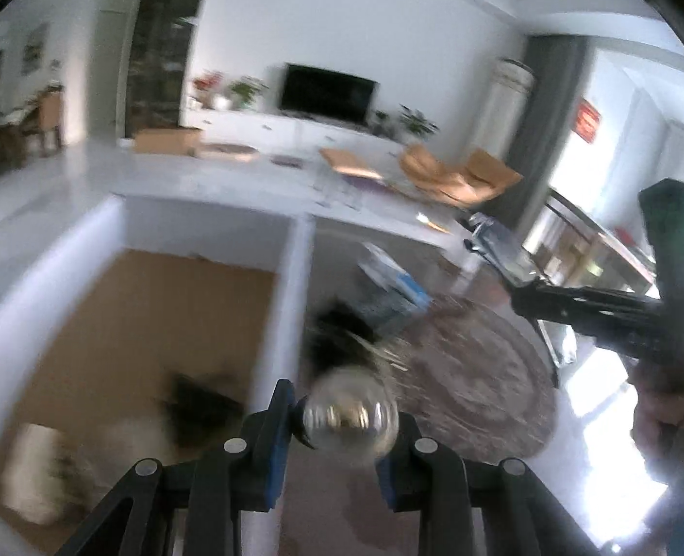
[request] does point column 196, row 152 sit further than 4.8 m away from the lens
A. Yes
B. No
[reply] B. No
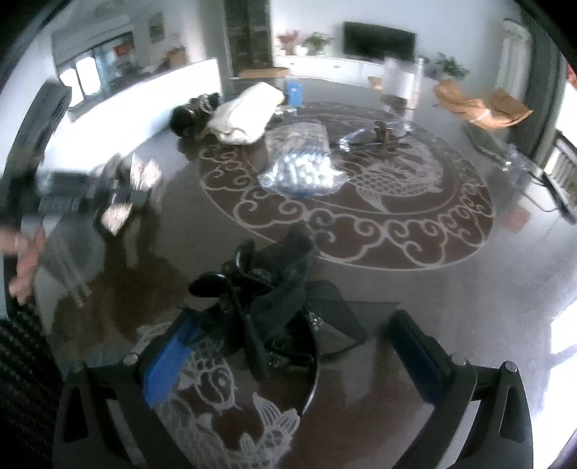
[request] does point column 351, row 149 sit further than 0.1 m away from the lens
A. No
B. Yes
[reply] B. Yes
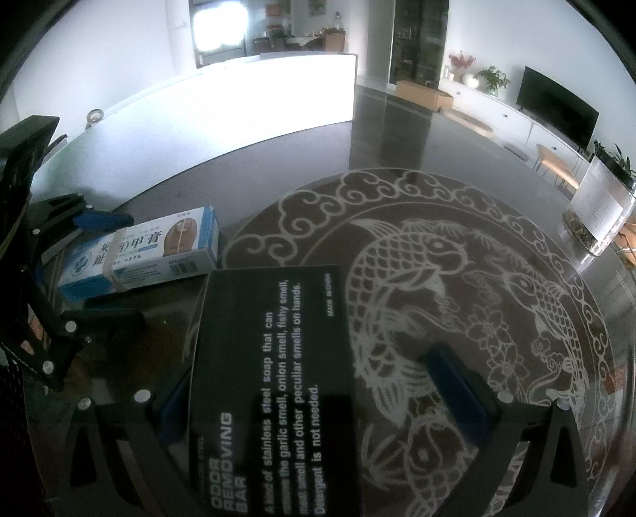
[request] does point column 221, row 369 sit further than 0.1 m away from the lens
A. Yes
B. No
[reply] B. No
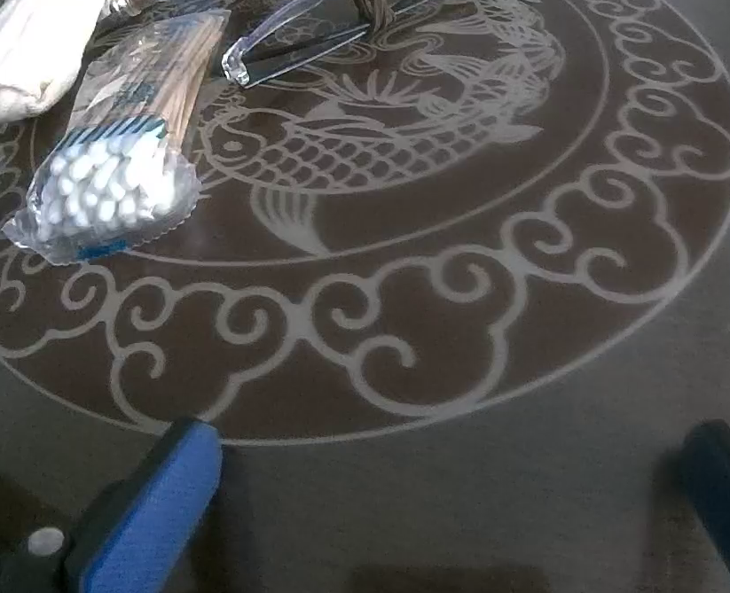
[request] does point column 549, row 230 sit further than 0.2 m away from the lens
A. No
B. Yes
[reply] A. No
